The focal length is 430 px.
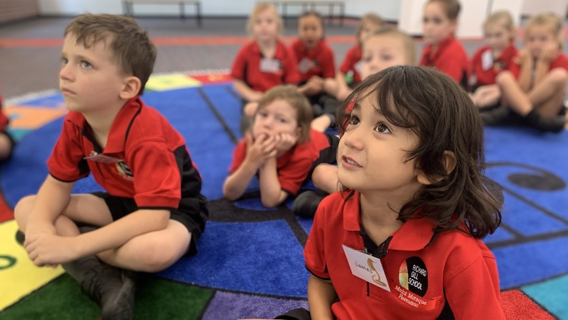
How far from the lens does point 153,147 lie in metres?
0.96

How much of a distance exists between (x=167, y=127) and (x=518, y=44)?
5428 mm

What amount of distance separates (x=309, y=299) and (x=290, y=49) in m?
1.81

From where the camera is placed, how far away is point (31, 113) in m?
2.29

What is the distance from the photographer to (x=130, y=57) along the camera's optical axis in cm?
99

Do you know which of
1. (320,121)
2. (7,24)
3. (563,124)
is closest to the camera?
(320,121)

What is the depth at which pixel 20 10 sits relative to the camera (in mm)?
5977

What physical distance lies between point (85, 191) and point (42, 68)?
2448mm

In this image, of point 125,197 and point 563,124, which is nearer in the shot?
point 125,197

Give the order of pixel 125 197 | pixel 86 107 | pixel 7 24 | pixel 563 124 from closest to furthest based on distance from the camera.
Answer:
pixel 86 107 < pixel 125 197 < pixel 563 124 < pixel 7 24

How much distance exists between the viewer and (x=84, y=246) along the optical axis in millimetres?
932

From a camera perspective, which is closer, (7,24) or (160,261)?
(160,261)

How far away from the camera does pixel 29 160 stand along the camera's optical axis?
175cm

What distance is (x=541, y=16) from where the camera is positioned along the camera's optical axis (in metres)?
2.35

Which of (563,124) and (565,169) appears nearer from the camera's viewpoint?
(565,169)

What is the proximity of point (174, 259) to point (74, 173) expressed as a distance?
339 mm

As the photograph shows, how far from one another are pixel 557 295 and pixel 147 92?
2.40m

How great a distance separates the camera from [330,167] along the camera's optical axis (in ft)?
2.63

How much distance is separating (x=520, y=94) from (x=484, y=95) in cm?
26

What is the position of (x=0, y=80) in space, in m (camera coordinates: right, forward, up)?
(-1.97, 2.96, 0.55)

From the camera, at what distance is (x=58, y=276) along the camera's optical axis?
108 centimetres

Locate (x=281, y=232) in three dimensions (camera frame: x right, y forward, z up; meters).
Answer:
(-0.01, 1.24, -0.21)

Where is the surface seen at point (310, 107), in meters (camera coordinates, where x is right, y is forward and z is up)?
(0.09, 1.44, 0.18)
